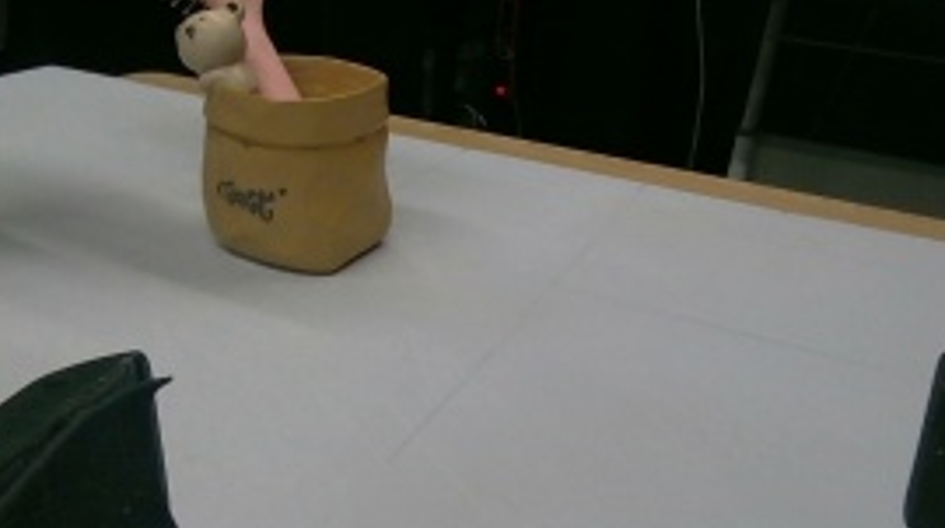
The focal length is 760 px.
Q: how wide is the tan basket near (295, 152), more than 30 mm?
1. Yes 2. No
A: 1
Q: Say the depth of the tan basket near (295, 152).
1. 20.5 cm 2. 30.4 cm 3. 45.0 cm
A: 2
